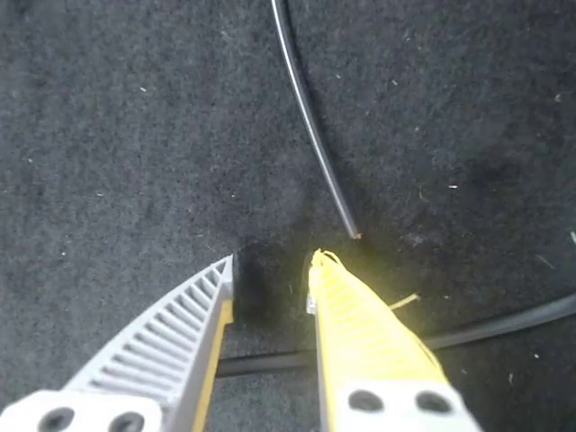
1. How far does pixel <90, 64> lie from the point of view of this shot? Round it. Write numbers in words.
Thirteen centimetres
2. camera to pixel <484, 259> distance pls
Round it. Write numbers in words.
Twelve centimetres
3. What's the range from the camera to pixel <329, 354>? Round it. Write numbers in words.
Nine centimetres
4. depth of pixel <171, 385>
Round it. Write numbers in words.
Eight centimetres
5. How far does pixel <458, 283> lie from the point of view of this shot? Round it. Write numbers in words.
Twelve centimetres
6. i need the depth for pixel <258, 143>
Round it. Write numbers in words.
Twelve centimetres
